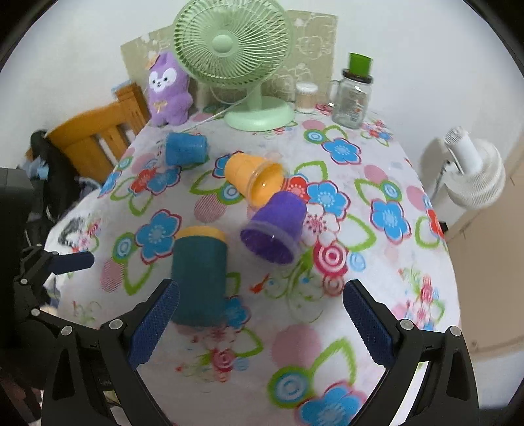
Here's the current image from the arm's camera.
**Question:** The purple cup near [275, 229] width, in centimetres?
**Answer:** 5.8 centimetres

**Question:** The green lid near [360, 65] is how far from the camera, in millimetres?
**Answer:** 287 millimetres

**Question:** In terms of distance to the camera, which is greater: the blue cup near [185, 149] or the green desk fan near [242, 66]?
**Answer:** the blue cup

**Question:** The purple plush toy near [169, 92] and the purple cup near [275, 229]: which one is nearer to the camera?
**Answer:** the purple cup

